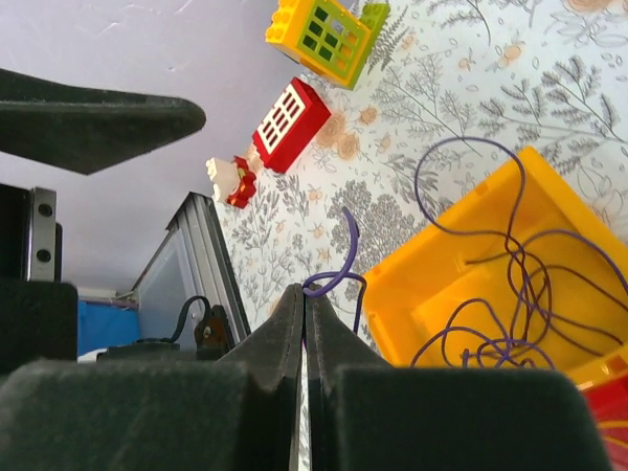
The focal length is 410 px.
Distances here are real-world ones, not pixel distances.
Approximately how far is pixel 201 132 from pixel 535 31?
0.450 m

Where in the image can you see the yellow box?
(444, 238)

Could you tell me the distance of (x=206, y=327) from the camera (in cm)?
55.8

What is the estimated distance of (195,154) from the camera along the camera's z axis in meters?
0.637

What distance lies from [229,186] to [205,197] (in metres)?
0.156

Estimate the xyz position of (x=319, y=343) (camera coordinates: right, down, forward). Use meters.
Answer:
(0.001, 0.023, 0.088)

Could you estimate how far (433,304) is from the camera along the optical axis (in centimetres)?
33.4

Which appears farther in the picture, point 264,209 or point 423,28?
point 264,209

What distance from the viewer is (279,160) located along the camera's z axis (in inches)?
19.86

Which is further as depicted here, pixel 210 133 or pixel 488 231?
pixel 210 133

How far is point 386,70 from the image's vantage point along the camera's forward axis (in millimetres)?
433

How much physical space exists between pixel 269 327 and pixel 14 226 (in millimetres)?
140

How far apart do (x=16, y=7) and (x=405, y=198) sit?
0.459 metres

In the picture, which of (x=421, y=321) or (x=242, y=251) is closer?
(x=421, y=321)

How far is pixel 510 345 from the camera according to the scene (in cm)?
27.5

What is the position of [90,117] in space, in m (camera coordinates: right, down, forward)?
(-0.072, -0.038, 0.132)

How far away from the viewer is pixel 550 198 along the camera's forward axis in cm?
23.0

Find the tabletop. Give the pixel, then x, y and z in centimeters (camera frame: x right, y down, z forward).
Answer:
(477, 72), at (14.1, -14.0, 35.4)

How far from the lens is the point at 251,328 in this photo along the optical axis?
0.503 meters
